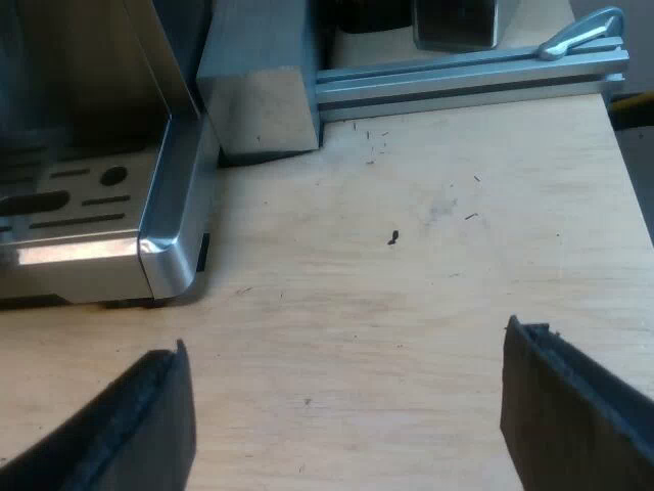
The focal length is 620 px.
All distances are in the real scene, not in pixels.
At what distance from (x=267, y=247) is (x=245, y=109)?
4.31 inches

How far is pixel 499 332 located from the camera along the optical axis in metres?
0.38

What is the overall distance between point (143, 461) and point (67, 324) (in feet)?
1.30

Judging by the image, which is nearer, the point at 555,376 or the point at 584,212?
the point at 555,376

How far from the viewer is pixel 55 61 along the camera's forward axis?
460 mm

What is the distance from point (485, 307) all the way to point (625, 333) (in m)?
0.08

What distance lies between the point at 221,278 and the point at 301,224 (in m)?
0.07

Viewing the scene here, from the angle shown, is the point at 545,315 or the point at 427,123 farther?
the point at 427,123

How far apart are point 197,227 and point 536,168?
0.826 ft

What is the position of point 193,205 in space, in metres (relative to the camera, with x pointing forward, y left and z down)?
(0.437, 0.100, -0.036)

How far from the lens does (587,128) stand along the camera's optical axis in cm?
48.3

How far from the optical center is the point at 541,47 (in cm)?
49.1

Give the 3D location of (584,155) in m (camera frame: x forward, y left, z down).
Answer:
(0.465, -0.183, -0.074)

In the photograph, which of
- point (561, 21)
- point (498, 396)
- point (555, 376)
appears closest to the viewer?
point (555, 376)

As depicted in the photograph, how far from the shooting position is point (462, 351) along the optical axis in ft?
1.24

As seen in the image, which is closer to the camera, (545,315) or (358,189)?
(545,315)

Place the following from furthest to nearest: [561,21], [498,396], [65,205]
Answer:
[561,21] → [65,205] → [498,396]

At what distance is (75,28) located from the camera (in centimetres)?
43.7

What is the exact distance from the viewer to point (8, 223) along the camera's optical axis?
43.5 centimetres

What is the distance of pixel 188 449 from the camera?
0.11 meters

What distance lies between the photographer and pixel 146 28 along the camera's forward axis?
1.411 feet

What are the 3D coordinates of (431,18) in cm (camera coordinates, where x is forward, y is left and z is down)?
(55.6, -8.4, -21.0)

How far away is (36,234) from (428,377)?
273 millimetres
